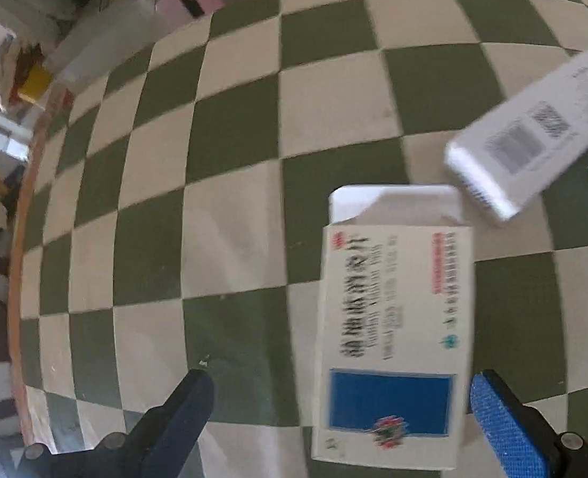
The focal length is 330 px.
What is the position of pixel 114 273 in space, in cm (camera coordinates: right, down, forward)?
(-14.1, 2.3, 22.6)

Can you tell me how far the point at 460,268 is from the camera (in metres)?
0.12

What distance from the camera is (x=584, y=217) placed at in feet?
0.43

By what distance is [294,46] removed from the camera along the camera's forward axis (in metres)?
0.23

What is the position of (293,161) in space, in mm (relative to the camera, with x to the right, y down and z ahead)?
(-1, -48, 196)

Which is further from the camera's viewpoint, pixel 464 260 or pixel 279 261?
pixel 279 261

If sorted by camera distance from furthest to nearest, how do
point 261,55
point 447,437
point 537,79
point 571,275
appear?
point 261,55
point 537,79
point 571,275
point 447,437

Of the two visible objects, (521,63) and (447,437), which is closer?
(447,437)

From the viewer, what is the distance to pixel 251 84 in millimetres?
228

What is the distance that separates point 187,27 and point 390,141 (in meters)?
0.28

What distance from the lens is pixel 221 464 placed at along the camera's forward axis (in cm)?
16.2

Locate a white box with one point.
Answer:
(394, 343)

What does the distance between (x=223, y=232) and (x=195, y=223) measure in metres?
0.02

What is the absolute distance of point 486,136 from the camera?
0.14 m

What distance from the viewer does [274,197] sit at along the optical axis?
193mm

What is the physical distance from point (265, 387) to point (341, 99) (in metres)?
0.18

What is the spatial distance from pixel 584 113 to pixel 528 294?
0.395 ft

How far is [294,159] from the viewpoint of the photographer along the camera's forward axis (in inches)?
7.71
